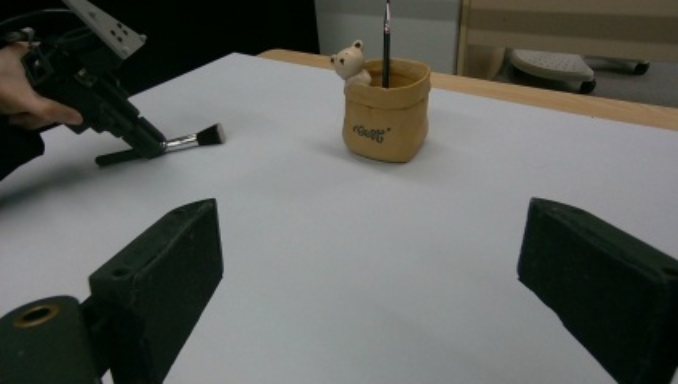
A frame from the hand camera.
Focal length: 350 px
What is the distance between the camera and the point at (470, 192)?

29.1 cm

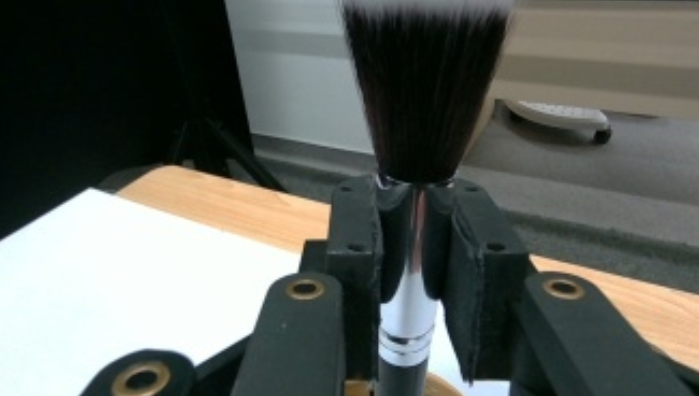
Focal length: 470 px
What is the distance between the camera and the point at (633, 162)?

159.7 cm

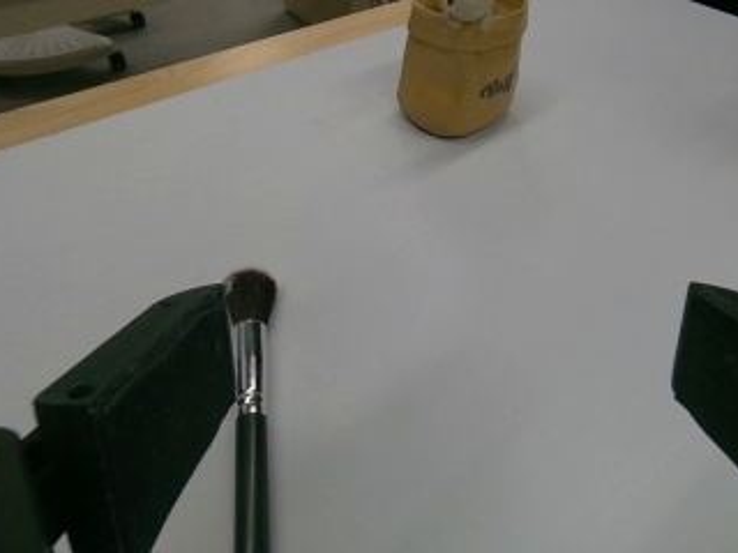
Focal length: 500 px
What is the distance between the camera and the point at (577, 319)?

23.8 cm

